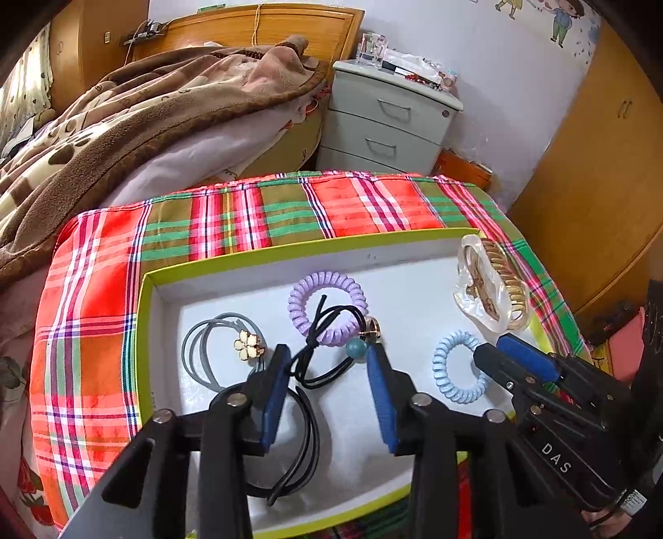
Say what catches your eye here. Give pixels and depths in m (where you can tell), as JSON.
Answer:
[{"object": "plaid-covered bench", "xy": [103, 291]}, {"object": "black hair tie", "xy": [320, 353]}, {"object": "tray", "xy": [142, 331], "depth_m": 0.110}, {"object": "purple coil tie", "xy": [327, 307]}, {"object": "flower charm", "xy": [249, 345], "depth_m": 0.132}]

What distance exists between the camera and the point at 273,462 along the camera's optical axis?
0.110 metres

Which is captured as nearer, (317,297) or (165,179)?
(317,297)

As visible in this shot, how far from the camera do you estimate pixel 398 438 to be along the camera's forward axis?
66mm

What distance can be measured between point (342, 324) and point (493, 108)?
1272mm

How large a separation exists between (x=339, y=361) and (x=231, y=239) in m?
0.122

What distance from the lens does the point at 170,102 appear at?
0.977 feet

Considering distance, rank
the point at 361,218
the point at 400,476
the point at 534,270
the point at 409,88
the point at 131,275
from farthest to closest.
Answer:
1. the point at 409,88
2. the point at 534,270
3. the point at 361,218
4. the point at 131,275
5. the point at 400,476

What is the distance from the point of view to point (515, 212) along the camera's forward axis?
105.0 cm

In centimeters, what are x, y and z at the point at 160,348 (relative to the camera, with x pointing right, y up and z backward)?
(-9.9, -3.8, -12.4)

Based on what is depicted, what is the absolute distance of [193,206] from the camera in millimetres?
202

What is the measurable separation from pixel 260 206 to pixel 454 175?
996mm

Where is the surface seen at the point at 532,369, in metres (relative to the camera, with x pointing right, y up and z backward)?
(0.141, -0.058, -0.127)

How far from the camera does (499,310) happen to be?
0.494 ft

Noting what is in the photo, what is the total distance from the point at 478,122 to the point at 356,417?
4.236ft

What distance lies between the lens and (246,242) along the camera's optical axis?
0.187 meters

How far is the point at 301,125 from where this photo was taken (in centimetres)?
63.1

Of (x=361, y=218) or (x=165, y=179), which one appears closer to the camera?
(x=361, y=218)
